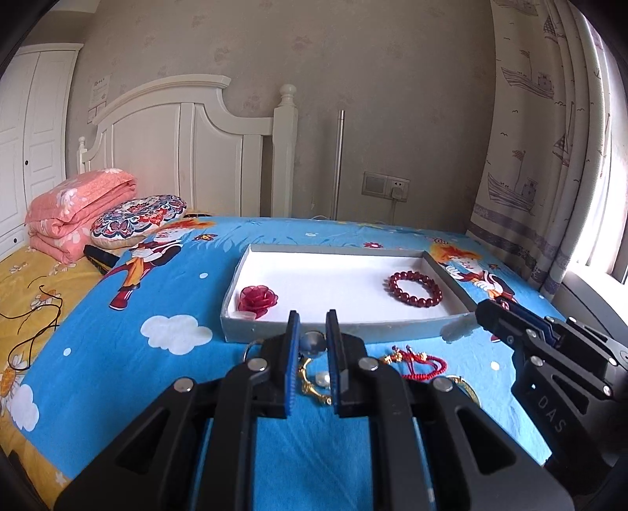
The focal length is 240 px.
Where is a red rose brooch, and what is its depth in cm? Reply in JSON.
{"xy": [256, 298], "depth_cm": 25.4}
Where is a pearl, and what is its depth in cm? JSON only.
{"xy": [321, 378], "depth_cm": 18.5}
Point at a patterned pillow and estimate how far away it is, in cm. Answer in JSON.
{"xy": [123, 226], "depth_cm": 55.8}
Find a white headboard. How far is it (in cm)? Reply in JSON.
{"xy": [171, 132], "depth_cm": 83.2}
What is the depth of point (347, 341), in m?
0.096
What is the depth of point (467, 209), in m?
0.824
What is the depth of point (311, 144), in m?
0.834
